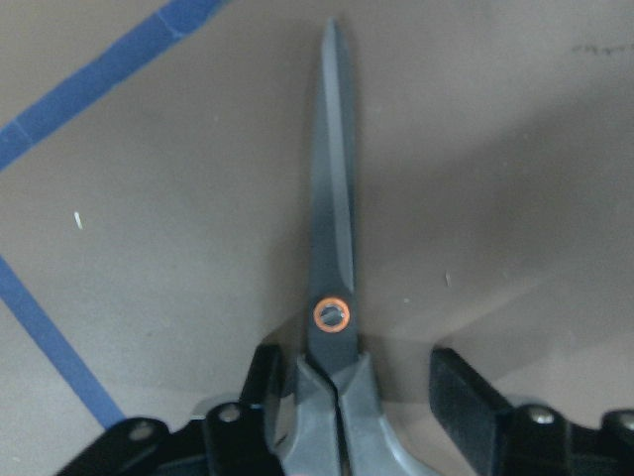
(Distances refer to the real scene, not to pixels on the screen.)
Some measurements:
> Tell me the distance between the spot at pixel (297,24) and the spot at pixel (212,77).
approx 1.2 inches
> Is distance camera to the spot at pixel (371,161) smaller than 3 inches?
No.
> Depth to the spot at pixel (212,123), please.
Close to 5.6 inches.
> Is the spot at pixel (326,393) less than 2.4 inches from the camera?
No.
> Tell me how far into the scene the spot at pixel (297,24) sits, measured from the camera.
It's roughly 5.3 inches from the lens.
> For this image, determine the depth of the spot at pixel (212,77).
5.4 inches.
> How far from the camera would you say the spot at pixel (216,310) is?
Roughly 6.1 inches.
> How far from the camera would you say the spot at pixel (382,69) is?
Maybe 5.3 inches.
